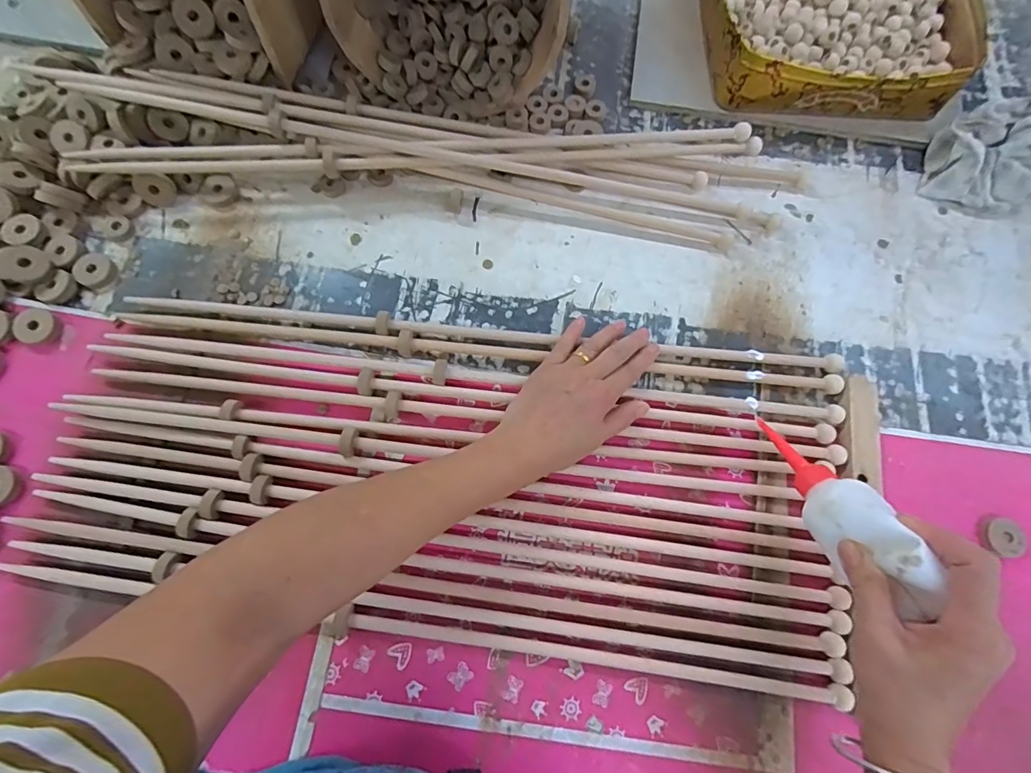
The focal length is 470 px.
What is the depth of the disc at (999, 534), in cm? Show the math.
Edges: (978, 536), (1026, 536)
True size ~ 4.4 cm
Size in pixels = 1026 - 978 = 48 px
Depth = focal length * true size / size in pixels = 470 * 4.4 / 48 = 43.1 cm
